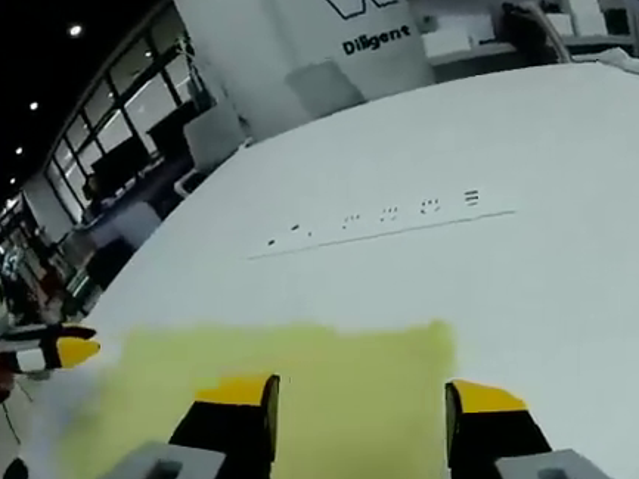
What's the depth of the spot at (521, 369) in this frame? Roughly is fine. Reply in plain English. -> Measured from the camera, the spot at (521, 369) is 5 inches away.
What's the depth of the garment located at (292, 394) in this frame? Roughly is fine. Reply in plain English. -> Measured from the camera, the garment located at (292, 394) is 7 inches away.
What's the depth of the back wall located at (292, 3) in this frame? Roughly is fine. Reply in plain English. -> Measured from the camera, the back wall located at (292, 3) is 75 inches away.
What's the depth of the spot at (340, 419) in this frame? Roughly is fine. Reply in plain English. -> Measured from the camera, the spot at (340, 419) is 6 inches away.
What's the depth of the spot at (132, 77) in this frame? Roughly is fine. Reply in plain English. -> Measured from the camera, the spot at (132, 77) is 119 inches away.
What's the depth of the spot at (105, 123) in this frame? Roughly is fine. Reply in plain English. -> Measured from the camera, the spot at (105, 123) is 138 inches away.
